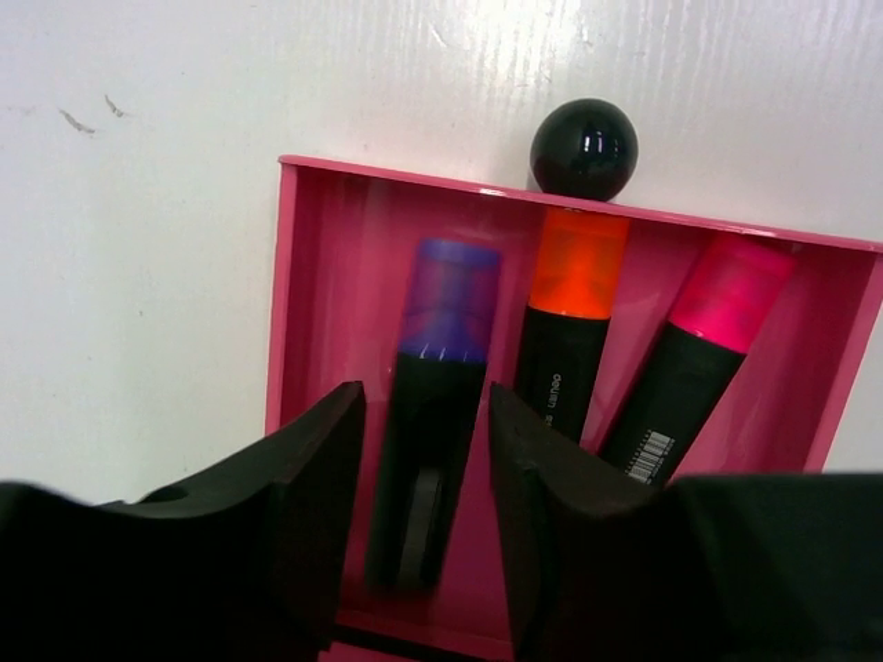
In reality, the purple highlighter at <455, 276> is 2.3 centimeters wide.
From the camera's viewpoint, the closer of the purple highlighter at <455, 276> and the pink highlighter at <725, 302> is the purple highlighter.
